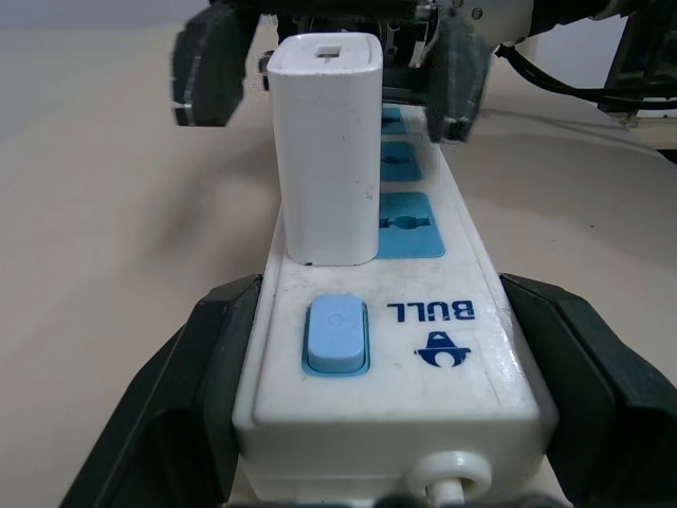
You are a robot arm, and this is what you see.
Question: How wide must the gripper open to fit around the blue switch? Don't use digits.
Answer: one centimetre

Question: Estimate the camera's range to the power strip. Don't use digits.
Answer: eight centimetres

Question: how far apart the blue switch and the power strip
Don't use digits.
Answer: two centimetres

